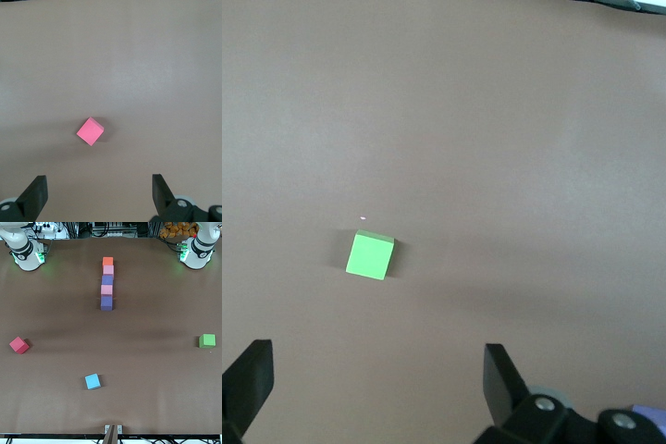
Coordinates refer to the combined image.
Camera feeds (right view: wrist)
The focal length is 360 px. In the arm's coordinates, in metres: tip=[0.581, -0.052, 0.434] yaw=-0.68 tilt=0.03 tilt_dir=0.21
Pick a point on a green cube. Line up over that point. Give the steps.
Green cube: pixel (371, 255)
Spot straight below the gripper: (390, 249)
Gap right in the image ~ -0.030 m
Gap up in the image ~ -0.009 m
Image right, in the arm's axes = (cos(yaw), sin(yaw)) = (cos(-0.68), sin(-0.68)) = (0.778, -0.629)
Image up, in the arm's axes = (-sin(yaw), cos(yaw)) = (0.629, 0.778)
Move = gap right * image right + gap up * image up = -0.030 * (0.778, -0.629) + (-0.009) * (0.629, 0.778) = (-0.029, 0.012) m
Goal = tip + move = (0.581, -0.052) + (-0.029, 0.012) = (0.552, -0.040) m
Distance to move = sqrt((-0.029)**2 + 0.012**2) = 0.031 m
Already lined up (within 0.02 m)? 0.031 >= 0.02, so no
